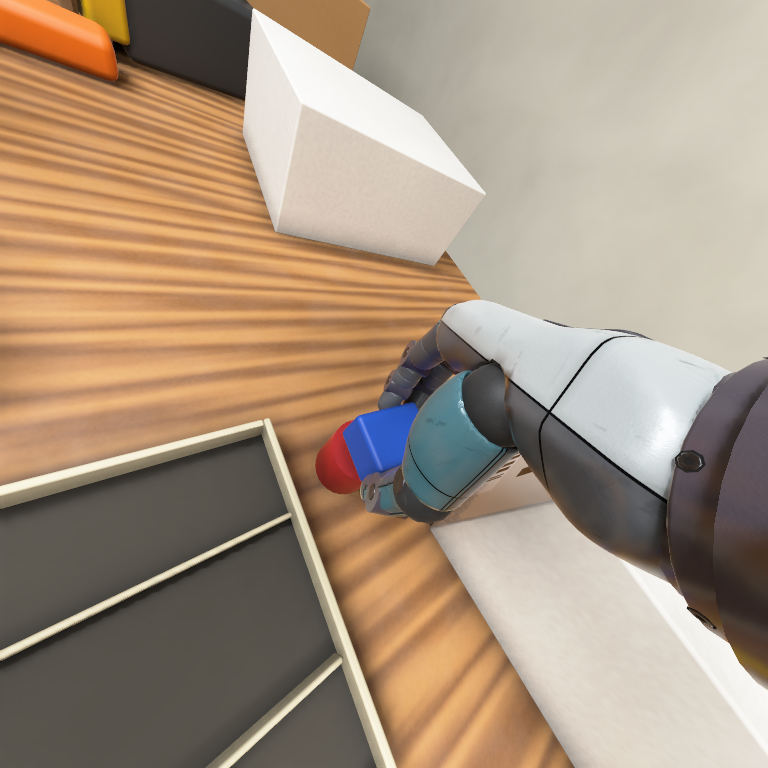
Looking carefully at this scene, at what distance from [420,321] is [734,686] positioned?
1.464 ft

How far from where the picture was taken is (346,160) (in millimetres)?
369

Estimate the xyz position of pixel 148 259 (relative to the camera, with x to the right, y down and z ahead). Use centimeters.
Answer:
(-25.2, -13.3, 29.8)

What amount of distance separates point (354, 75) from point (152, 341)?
575 millimetres

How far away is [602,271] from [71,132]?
3.277ft

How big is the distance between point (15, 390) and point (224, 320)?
0.511ft

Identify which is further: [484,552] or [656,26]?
[656,26]

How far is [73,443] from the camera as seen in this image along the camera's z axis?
19.7 cm

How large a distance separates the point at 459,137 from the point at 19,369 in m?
1.194

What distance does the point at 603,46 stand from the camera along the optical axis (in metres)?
0.628

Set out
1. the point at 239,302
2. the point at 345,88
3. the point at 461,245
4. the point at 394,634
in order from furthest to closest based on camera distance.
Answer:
1. the point at 461,245
2. the point at 345,88
3. the point at 239,302
4. the point at 394,634

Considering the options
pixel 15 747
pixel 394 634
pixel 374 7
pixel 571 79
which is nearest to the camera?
pixel 15 747

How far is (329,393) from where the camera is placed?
0.318 meters

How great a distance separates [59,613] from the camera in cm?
15.3

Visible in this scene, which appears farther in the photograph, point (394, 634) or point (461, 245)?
point (461, 245)

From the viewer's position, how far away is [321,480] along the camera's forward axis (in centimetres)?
26.1

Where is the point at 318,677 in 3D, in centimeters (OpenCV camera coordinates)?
(-4.2, 18.8, 17.9)

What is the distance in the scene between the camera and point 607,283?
0.699 m

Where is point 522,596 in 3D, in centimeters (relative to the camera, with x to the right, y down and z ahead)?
(11.3, 17.3, 22.7)

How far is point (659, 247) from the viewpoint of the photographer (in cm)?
61.9

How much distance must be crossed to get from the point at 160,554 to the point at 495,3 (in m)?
1.387

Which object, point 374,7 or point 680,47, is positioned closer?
point 680,47

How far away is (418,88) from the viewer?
100.1cm
